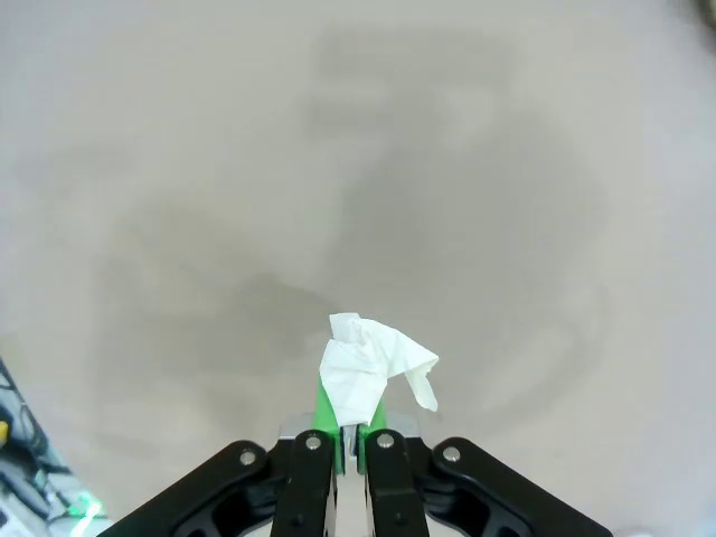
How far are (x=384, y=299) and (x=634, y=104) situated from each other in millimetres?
151

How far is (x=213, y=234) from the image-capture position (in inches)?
7.05

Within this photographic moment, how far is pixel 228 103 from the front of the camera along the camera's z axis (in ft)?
0.51

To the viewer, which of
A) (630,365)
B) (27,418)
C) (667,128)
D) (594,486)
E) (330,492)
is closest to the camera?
(330,492)

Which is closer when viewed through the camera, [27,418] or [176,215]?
[176,215]

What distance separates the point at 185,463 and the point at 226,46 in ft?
0.82

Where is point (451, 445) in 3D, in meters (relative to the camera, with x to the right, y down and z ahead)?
(0.024, 0.043, 0.096)

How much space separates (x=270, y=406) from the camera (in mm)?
214

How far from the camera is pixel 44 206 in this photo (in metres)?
0.18

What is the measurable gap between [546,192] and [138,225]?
192mm

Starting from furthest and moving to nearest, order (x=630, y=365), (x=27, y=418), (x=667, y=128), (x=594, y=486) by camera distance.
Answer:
(x=27, y=418) > (x=594, y=486) > (x=630, y=365) > (x=667, y=128)

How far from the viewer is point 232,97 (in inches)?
6.11

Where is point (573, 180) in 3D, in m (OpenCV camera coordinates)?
(0.095, -0.043, 0.159)

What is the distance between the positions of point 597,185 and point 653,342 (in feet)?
0.34

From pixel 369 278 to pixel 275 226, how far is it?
0.05 metres

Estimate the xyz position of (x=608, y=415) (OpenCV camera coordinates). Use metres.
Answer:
(0.153, 0.084, 0.206)

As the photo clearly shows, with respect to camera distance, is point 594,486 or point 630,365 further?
point 594,486

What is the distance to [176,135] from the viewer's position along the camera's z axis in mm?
162

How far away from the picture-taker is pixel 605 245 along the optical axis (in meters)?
0.17

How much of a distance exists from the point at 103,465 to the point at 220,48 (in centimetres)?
30.6

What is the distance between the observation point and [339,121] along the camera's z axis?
15.7cm

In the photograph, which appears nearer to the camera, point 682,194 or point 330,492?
point 330,492

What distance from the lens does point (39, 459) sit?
1.563 feet
